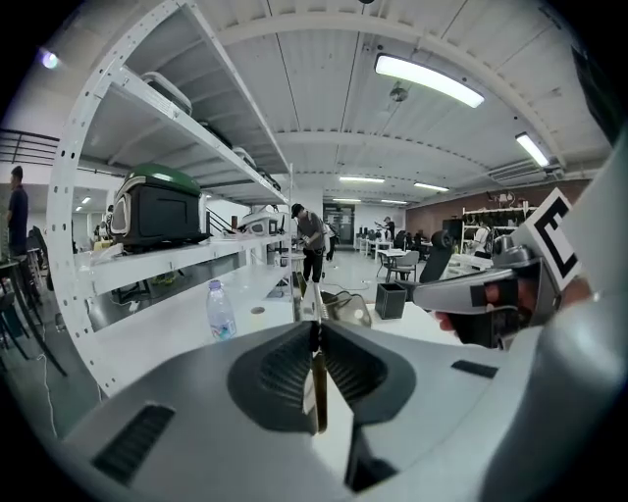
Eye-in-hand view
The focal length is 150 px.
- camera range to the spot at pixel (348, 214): 484.9 cm
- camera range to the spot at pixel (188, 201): 41.5 cm
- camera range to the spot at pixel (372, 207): 473.1 cm
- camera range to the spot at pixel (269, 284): 124.8 cm
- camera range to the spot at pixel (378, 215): 475.6 cm
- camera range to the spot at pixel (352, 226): 491.3 cm
